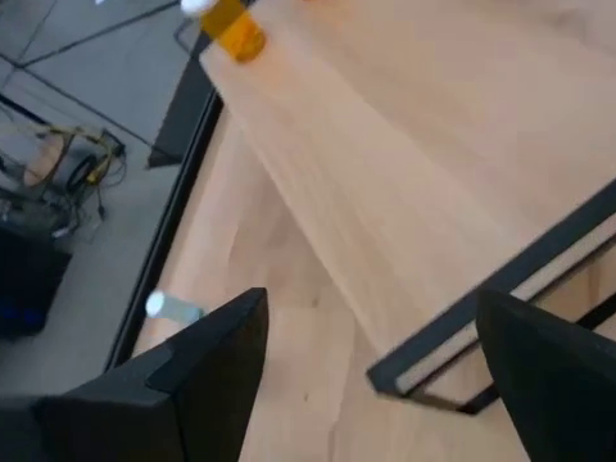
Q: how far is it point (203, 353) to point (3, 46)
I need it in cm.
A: About 571.0cm.
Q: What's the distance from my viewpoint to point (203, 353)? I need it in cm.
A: Approximately 6.9cm.
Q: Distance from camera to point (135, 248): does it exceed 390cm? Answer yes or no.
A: No
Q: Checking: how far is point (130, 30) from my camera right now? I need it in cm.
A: It's 333.3cm away.
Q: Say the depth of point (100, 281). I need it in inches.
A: Roughly 85.5in from the viewpoint.
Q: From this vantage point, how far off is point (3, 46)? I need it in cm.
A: Looks like 446.4cm.
